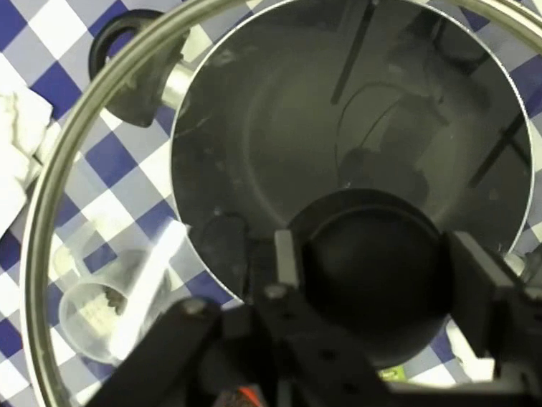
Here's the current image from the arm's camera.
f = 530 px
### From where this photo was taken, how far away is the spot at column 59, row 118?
19.8 inches.

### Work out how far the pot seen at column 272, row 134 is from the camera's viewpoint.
9.2 inches.

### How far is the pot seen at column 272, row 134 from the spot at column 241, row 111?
0.7 inches.

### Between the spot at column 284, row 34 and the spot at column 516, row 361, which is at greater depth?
The spot at column 284, row 34.

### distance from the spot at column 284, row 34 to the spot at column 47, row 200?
4.8 inches.

